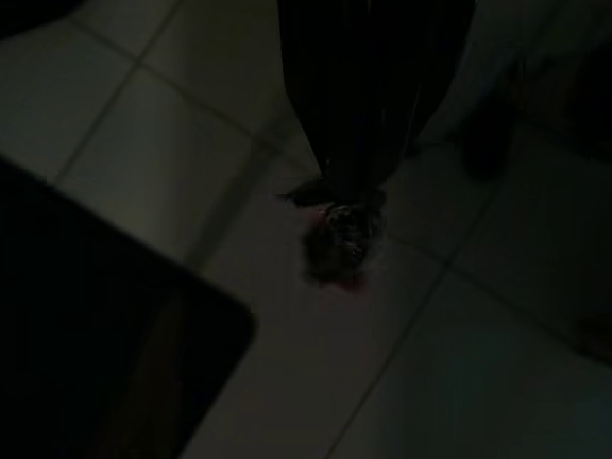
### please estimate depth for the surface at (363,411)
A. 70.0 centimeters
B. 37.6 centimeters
A

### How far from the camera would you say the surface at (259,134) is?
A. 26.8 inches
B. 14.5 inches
A

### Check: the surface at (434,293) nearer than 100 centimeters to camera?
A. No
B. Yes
B

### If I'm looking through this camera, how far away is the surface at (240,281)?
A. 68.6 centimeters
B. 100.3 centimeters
A

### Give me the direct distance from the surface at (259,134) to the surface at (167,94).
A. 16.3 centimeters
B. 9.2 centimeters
A

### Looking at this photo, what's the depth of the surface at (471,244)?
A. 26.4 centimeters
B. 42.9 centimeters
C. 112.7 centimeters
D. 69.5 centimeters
D

